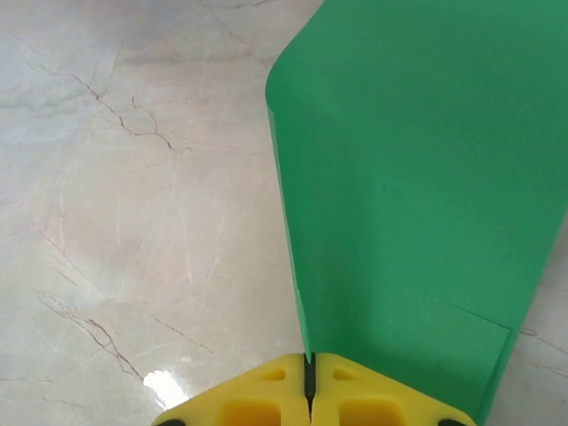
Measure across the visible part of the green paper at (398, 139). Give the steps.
True size ~ 10.0 cm
Opposite edges: (266, 89), (566, 204)
Size in the image = sqrt((566 - 266)**2 + (204 - 89)**2) = 321 px
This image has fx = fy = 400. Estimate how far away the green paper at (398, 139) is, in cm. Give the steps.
Depth = focal length * true size / size in the image = 400 * 10.0 / 321 = 12.5 cm
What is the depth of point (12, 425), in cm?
12.6
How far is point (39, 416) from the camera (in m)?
0.125
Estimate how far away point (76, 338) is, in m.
0.131
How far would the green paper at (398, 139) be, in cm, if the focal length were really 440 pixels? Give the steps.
Depth = focal length * true size / size in the image = 440 * 10.0 / 321 = 13.7 cm
